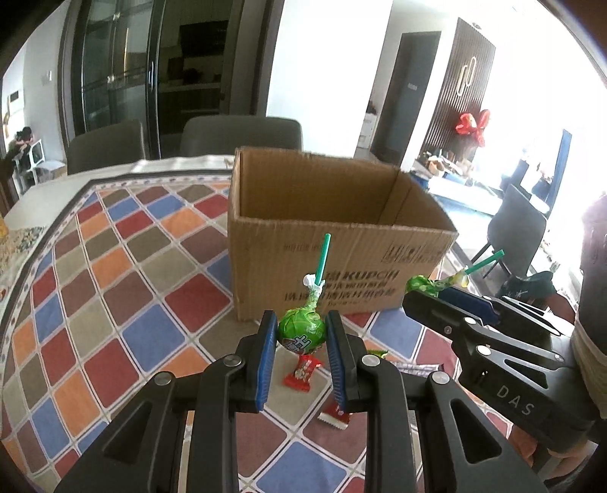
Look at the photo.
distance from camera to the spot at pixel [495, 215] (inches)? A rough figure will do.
43 inches.
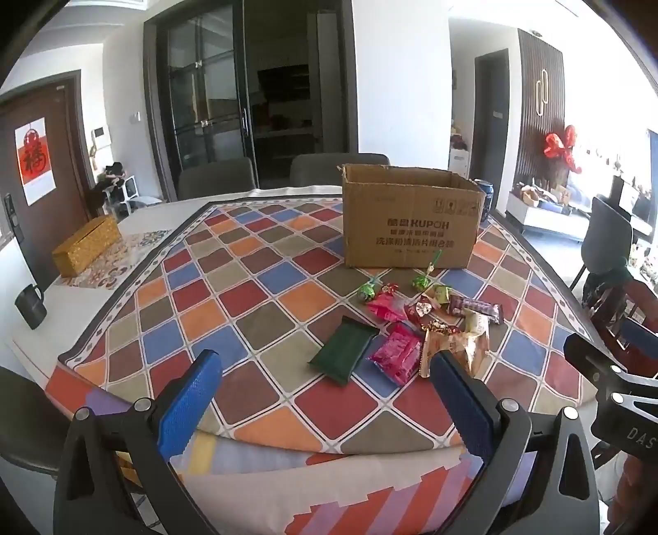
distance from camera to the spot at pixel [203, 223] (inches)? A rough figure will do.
26 inches.
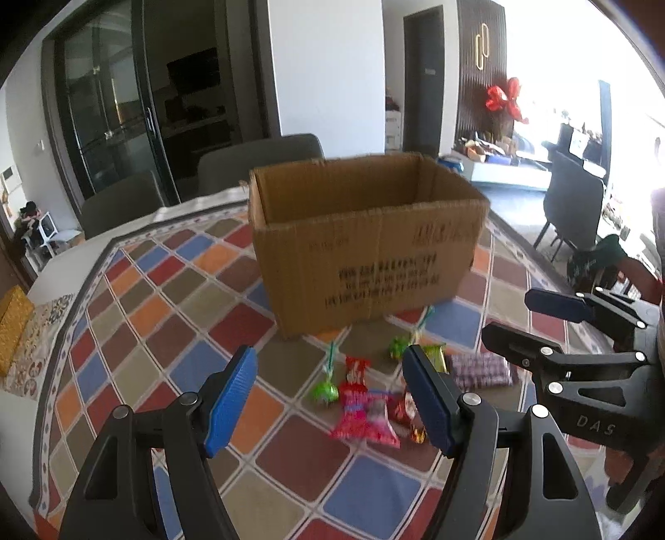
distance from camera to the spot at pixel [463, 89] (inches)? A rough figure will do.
66 inches.
